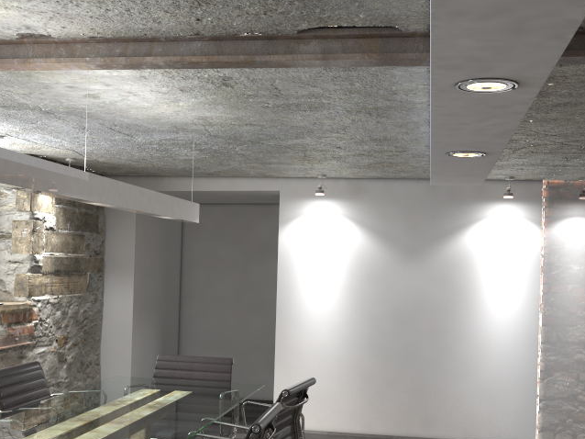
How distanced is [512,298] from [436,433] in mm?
1281

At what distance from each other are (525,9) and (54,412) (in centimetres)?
267

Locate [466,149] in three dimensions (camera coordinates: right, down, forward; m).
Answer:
(0.88, -0.35, 4.15)

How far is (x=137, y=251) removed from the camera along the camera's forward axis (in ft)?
23.8

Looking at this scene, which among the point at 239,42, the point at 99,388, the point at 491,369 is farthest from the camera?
the point at 491,369

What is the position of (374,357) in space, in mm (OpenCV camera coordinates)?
(690, 1161, 6789)

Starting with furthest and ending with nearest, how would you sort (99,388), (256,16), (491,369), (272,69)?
(491,369) > (99,388) > (272,69) > (256,16)

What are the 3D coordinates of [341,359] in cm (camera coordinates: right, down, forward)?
(42, 118, 683)

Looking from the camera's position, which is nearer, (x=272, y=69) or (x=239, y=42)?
(x=239, y=42)

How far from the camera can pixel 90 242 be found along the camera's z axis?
692 centimetres

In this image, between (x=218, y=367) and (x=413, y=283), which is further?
(x=413, y=283)

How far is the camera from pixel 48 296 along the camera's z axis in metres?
6.18

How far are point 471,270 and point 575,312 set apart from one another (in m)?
1.77

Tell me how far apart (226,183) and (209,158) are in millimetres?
1204

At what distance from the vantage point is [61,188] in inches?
118

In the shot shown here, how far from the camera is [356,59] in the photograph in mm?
2632

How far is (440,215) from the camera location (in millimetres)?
6772

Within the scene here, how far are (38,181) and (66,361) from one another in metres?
3.98

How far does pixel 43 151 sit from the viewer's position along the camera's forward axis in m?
5.82

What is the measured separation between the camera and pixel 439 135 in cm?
376

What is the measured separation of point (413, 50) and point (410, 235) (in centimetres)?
426

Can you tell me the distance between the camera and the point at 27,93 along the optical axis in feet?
12.3

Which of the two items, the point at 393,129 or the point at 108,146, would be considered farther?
the point at 108,146
